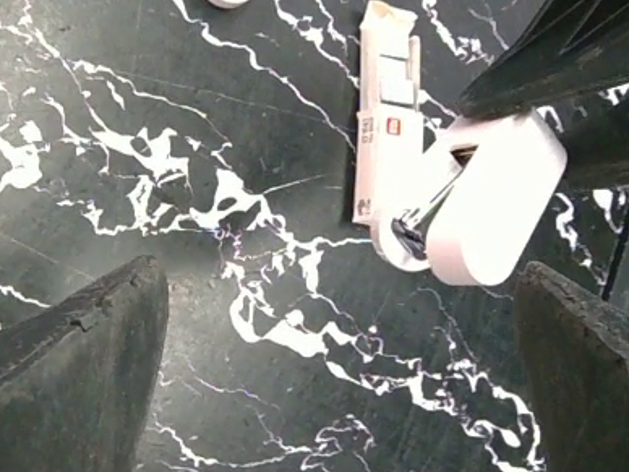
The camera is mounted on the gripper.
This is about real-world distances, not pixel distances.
Based on this photo, what's the distance between the spot at pixel (206, 211) and the spot at pixel (99, 140)? Reply in plain English.
Just about 5.2 centimetres.
Tell me the distance from the camera to the spot at pixel (240, 18). Reply in plain English.
It's about 30.9 centimetres away.
The spot at pixel (607, 273) — depth? Reply in plain English.
Depth: 43.8 centimetres.
The spot at pixel (185, 166) — depth? Reply in plain English.
Depth: 29.3 centimetres.
Estimate the real-world distance between the spot at pixel (67, 461) and the spot at pixel (607, 273). Reply in plain English.
~40.2 centimetres
